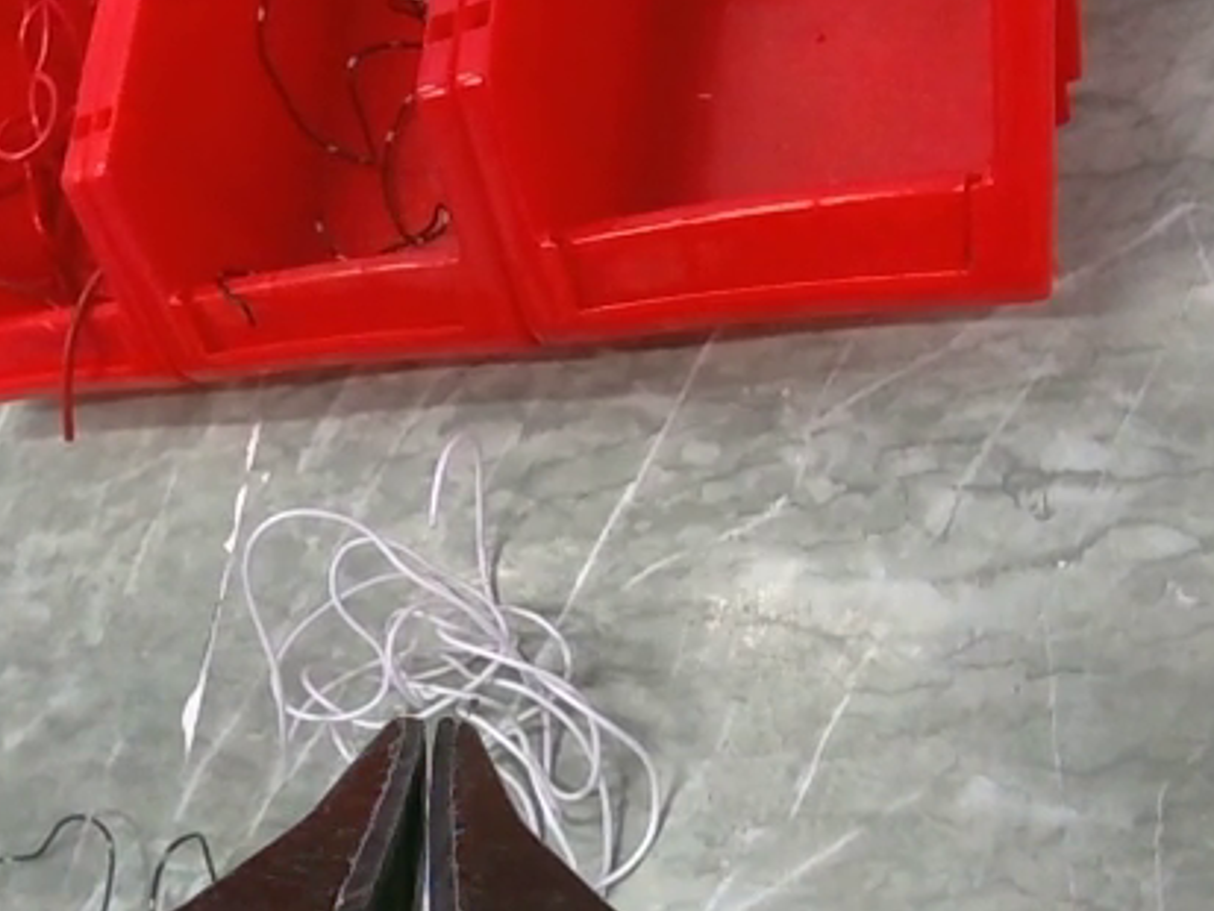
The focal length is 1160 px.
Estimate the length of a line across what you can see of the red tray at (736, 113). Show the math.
Physical size ≈ 12.2 cm
Edge pixels: (462, 123), (1053, 123)
Apparent size = 1053 − 462 = 591 px
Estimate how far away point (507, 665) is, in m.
0.311
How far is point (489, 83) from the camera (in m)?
0.254
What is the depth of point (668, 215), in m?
0.261
